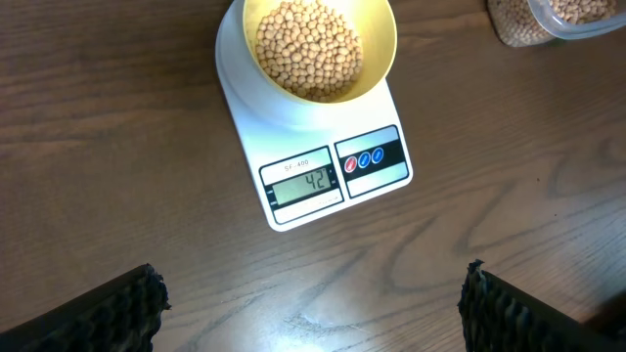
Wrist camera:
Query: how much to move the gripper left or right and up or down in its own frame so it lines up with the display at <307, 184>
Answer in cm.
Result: 0.7 cm left, 6.3 cm down
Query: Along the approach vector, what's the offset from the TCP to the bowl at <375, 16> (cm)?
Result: 22.3 cm
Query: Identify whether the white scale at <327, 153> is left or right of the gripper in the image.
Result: Right
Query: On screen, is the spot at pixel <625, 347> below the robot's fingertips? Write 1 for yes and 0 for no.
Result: 1
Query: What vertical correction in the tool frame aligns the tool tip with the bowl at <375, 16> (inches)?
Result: 3.0 in up
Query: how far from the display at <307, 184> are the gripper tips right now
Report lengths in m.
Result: 0.198 m
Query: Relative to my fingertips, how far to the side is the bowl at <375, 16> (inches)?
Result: 1.9 in right
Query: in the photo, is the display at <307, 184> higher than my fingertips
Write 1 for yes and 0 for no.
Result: 1
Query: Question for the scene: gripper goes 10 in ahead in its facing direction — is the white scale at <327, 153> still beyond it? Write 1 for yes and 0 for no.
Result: 0
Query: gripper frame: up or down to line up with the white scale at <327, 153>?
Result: Down
